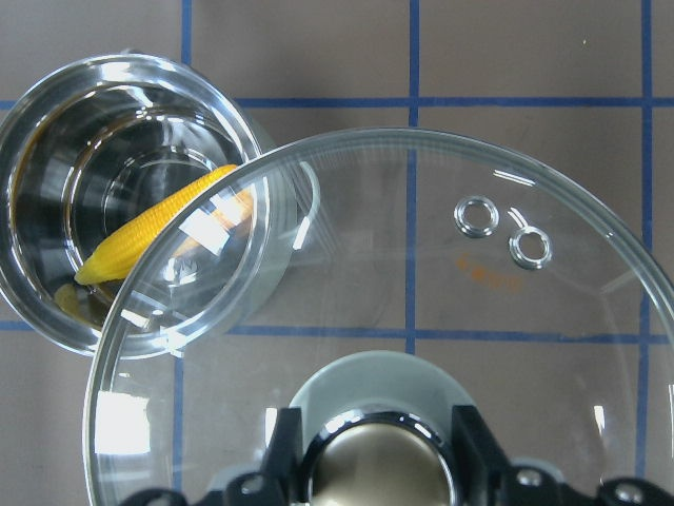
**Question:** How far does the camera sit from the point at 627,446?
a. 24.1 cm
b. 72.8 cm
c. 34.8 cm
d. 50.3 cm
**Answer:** d

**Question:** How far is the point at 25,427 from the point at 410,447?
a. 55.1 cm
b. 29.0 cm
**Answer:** a

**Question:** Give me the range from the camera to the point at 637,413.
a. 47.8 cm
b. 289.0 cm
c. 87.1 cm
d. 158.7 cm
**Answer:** a

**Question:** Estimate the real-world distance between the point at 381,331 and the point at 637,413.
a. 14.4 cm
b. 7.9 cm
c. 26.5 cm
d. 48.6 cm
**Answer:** c

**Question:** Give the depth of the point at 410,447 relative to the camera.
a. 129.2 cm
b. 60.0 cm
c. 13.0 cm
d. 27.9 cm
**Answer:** c

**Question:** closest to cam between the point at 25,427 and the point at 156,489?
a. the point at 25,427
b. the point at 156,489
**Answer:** b

